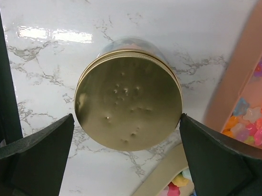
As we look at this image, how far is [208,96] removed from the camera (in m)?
0.214

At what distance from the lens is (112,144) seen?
0.508ft

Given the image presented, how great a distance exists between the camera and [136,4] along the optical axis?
170 millimetres

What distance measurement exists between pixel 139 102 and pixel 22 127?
0.176 meters

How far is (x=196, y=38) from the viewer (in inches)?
7.25

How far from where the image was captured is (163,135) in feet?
0.495

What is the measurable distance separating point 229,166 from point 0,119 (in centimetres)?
27.2

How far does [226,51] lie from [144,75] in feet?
0.369

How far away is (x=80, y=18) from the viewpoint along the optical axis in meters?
0.175

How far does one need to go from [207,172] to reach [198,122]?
0.033 metres

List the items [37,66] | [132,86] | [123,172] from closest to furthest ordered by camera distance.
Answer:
1. [132,86]
2. [37,66]
3. [123,172]

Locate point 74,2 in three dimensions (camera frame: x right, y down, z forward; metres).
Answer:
(-0.053, -0.089, 0.168)

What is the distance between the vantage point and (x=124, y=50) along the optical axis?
0.437 feet

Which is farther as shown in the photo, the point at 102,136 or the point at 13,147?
the point at 102,136

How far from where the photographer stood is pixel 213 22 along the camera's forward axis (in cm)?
17.7

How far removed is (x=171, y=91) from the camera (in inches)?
5.28

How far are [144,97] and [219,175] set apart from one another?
6.9 cm

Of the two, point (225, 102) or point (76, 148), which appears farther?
point (76, 148)

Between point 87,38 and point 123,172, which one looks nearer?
point 87,38

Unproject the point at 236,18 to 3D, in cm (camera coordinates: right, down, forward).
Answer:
(10.1, -7.6, 17.6)

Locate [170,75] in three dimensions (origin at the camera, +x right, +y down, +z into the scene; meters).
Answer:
(0.027, -0.015, 0.129)

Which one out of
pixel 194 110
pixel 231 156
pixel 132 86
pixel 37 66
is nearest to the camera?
pixel 231 156

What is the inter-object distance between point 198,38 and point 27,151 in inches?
6.84
